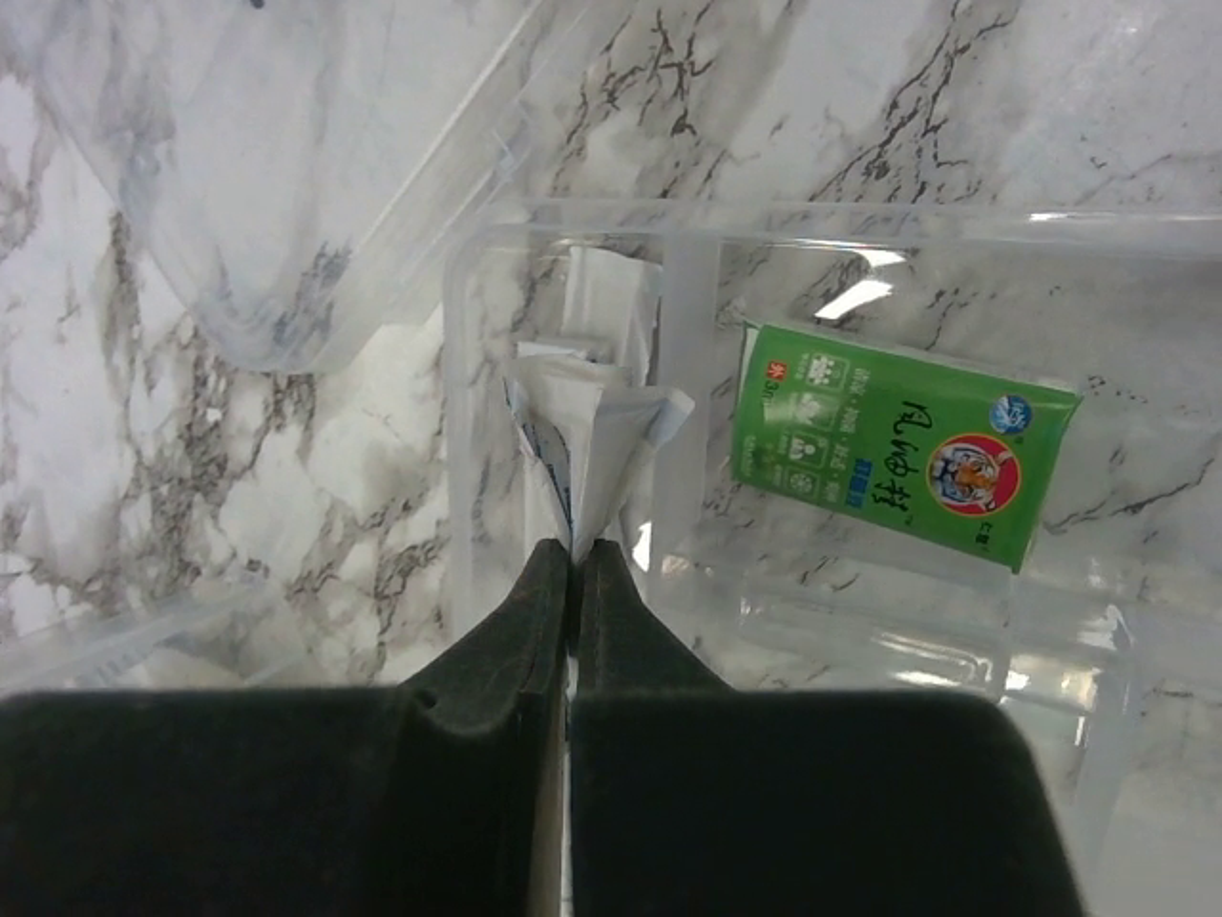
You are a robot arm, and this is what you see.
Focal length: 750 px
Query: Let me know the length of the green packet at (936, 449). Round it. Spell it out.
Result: Two inches
